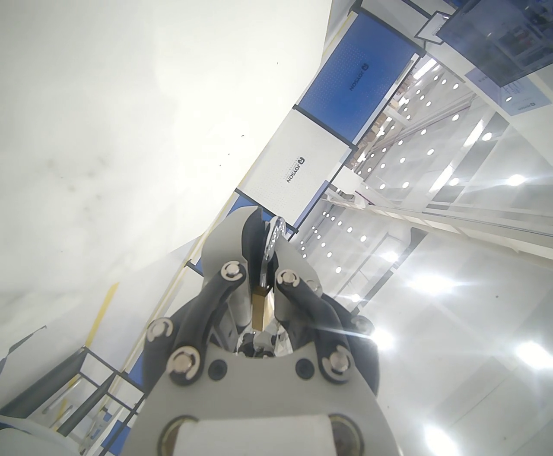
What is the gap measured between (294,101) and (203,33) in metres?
0.459

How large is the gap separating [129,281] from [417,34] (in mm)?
4091

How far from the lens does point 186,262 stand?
394.8cm

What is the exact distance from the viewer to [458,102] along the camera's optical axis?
429.3 centimetres

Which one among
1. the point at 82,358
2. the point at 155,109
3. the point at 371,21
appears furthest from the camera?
the point at 371,21

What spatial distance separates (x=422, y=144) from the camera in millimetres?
5289

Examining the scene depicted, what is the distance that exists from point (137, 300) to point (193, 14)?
129.70 inches

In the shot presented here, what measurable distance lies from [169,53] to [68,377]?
3.063 meters

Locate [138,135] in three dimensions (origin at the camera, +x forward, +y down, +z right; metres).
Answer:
(0.177, -0.082, -0.115)

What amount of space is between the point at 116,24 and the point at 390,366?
5603 millimetres

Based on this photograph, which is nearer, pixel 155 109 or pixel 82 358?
pixel 155 109

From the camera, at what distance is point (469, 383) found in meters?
3.101

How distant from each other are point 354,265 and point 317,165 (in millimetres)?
3946

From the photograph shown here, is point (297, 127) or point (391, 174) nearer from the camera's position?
point (297, 127)

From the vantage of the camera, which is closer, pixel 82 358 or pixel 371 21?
pixel 82 358

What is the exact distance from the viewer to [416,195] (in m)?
4.897

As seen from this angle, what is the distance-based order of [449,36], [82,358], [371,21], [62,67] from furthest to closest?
[371,21]
[82,358]
[449,36]
[62,67]

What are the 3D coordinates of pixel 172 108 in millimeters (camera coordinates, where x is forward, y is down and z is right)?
(193, -115, -92)

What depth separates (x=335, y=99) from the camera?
2.894 metres

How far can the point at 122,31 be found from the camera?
0.112 metres

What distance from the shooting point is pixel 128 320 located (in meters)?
2.888

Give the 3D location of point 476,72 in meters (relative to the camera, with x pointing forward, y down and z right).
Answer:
(2.169, -1.859, 2.477)

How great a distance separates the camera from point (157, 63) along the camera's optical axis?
5.80 inches
